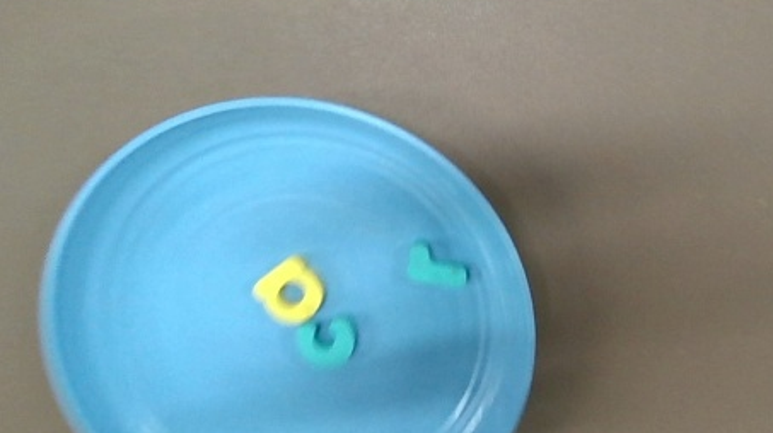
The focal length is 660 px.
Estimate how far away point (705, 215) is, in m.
0.286
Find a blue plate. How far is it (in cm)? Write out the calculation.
Position in the image: (162, 377)
Opposite edges: (58, 228), (518, 420)
Apparent span = sqrt((518 - 58)^2 + (420 - 228)^2) = 498 px
Physical span: about 19.9 cm
Depth = focal length * physical span / apparent span = 660 * 19.9 / 498 = 26.4 cm
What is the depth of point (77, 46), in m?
0.257
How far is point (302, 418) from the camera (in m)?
0.297
